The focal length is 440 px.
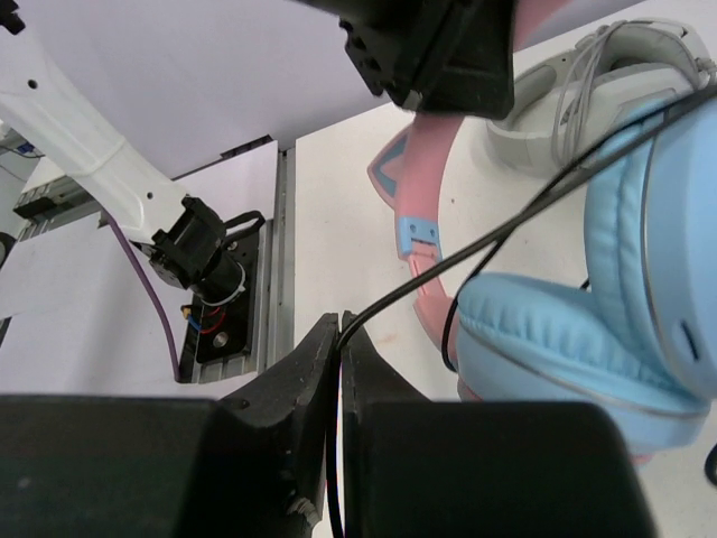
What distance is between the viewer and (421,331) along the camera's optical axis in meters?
0.434

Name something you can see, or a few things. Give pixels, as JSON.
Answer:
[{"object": "thin black cable", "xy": [471, 252]}, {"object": "blue earcups", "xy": [583, 325]}]

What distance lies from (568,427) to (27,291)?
0.948 meters

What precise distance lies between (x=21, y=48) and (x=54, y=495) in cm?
41.5

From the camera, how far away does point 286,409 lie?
0.069 metres

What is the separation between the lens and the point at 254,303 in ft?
1.770

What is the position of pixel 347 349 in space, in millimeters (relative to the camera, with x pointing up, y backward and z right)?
(-18, -107, -3)

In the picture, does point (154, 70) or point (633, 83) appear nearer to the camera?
point (633, 83)

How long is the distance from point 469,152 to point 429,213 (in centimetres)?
34.0

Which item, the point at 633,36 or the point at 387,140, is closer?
the point at 633,36

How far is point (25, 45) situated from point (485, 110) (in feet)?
1.110

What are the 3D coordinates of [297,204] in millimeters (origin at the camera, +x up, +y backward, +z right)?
(100, -621, -87)

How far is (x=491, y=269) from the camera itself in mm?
444

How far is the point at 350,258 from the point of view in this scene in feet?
1.722

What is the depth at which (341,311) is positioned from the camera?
0.484 m

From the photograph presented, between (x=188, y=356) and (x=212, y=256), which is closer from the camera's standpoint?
(x=212, y=256)

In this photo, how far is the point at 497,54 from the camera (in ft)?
0.701

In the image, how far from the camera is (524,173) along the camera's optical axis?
501 mm
